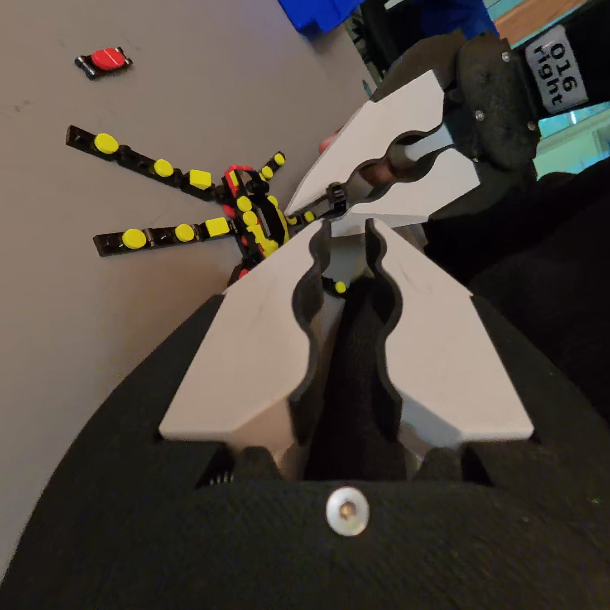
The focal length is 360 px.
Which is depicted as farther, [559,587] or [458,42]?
[458,42]

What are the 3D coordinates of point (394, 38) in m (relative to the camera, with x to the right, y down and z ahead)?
(0.561, -1.689, 2.052)

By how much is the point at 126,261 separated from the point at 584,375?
212 mm

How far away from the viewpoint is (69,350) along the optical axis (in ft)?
0.44

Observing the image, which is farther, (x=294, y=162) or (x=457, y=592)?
(x=294, y=162)

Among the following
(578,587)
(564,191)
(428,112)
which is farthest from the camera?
(564,191)

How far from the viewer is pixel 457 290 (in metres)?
0.09

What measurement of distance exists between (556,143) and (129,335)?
15.574 ft

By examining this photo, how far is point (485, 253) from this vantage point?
326 millimetres

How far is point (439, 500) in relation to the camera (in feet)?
0.17

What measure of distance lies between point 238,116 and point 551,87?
0.19 m

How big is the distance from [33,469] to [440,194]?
18.1cm

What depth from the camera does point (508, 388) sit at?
7.0 centimetres

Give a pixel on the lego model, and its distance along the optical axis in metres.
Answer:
(255,218), 0.193 metres

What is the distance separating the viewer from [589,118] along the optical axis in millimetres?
3170

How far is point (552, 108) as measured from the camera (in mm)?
173

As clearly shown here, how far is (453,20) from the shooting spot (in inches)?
75.07

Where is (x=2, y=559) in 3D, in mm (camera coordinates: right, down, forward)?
(-74, 62, 111)
